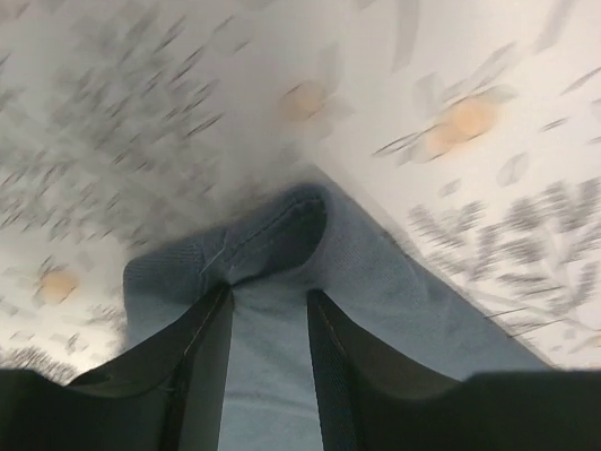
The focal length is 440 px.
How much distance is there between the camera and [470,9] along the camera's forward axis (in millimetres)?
97

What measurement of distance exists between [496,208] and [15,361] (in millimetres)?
181

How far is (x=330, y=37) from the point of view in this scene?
97 mm

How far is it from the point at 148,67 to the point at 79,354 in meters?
0.120

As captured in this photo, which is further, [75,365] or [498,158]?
[75,365]

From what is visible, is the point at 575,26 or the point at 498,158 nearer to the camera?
the point at 575,26

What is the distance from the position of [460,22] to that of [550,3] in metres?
0.019

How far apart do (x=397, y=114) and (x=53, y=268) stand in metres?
0.110

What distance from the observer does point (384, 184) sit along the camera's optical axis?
125mm

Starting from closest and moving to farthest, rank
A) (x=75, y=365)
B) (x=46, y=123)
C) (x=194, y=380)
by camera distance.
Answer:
(x=194, y=380)
(x=46, y=123)
(x=75, y=365)

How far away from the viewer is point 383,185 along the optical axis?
0.412ft

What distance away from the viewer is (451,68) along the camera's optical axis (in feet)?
0.346

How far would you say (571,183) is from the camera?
13.3 cm

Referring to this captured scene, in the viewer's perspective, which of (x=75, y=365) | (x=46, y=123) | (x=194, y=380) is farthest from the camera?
(x=75, y=365)

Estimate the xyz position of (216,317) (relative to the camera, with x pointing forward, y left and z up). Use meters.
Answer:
(0.110, 0.021, -0.023)

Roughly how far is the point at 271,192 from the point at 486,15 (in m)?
0.064

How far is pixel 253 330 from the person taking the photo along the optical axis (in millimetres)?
161

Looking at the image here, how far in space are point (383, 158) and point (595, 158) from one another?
0.198ft

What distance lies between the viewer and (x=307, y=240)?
0.136 m

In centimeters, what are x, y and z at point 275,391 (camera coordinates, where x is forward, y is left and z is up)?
(18.8, 1.1, -7.2)

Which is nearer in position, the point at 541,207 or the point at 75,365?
the point at 541,207

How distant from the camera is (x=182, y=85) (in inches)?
3.93

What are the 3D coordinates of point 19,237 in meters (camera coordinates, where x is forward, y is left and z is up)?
(0.123, 0.082, -0.004)
